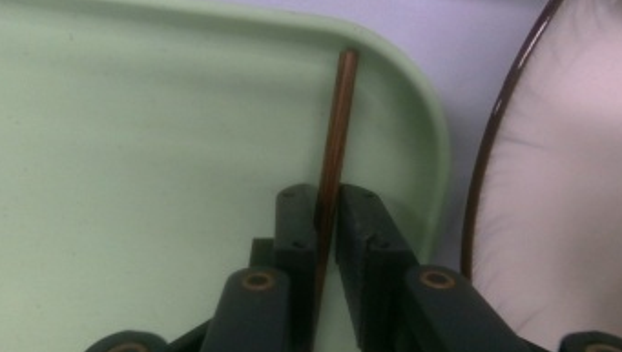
3D distance between the spot at (17, 276) and the spot at (41, 42) - 8.1 centimetres.
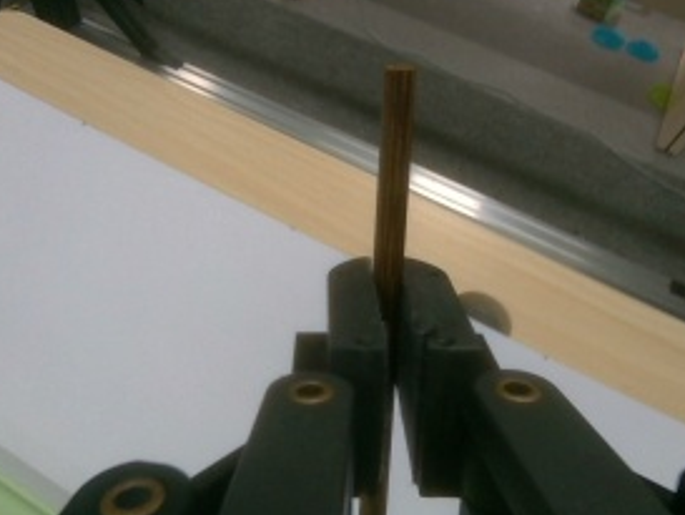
3D distance between the spot at (525, 48) and the spot at (199, 187) - 157.9 centimetres.
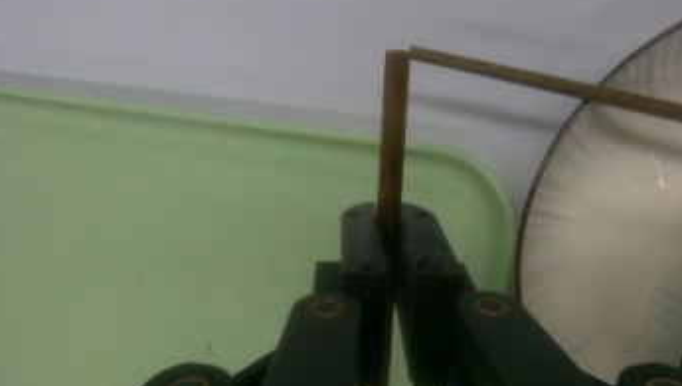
3D distance between the spot at (661, 228) and the spot at (56, 90) - 29.3 centimetres.
